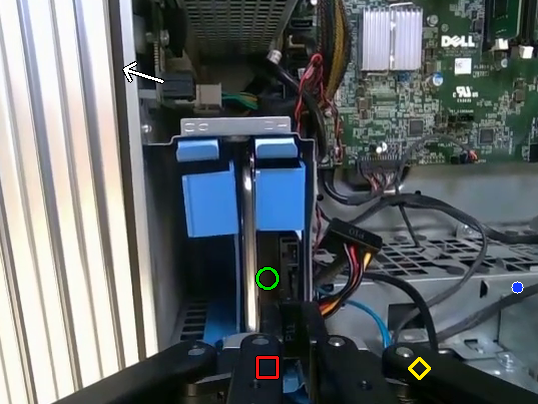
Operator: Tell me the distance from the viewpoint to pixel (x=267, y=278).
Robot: 17.6 cm
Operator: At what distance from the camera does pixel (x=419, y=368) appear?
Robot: 9.8 cm
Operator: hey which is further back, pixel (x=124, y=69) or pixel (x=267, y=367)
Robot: Pixel (x=124, y=69)
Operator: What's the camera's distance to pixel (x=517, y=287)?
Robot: 24.5 cm
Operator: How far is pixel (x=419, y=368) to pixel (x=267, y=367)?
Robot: 3.8 cm
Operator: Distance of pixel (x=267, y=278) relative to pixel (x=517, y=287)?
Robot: 17.0 cm
